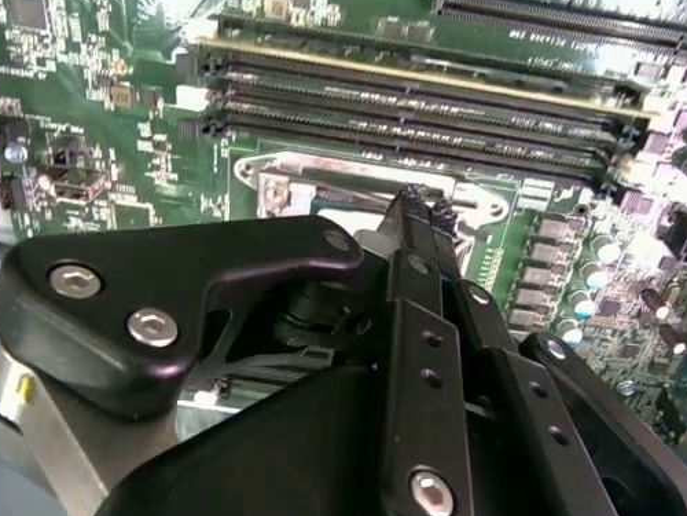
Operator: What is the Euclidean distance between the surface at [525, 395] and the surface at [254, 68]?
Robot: Straight-line distance, the surface at [525, 395] to the surface at [254, 68]: 14.0 cm.
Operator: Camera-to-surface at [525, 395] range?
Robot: Relative to the camera, the surface at [525, 395] sits at a depth of 8.6 cm.
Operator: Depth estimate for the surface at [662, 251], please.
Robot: Relative to the camera, the surface at [662, 251] sits at a depth of 20.5 cm.
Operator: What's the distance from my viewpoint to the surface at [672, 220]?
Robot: The surface at [672, 220] lies at roughly 19.7 cm from the camera.
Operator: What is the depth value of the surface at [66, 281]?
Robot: The distance from the camera to the surface at [66, 281] is 7.4 cm.
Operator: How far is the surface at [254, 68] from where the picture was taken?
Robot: In camera coordinates, the surface at [254, 68] has a depth of 18.1 cm.
